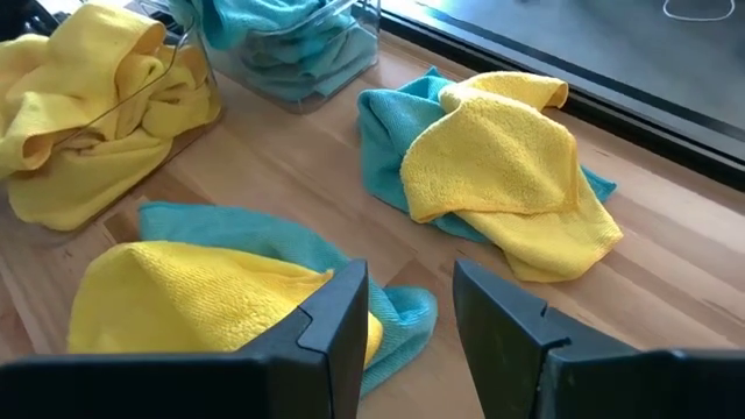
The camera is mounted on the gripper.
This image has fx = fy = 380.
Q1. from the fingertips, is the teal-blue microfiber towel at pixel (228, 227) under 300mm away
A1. yes

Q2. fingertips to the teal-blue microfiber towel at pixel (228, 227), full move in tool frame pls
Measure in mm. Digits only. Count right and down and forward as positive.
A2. [-137, 69, 193]

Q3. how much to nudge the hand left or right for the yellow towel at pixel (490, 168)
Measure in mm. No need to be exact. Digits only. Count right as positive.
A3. 77

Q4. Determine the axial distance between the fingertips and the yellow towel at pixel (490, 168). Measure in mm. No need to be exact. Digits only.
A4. 196

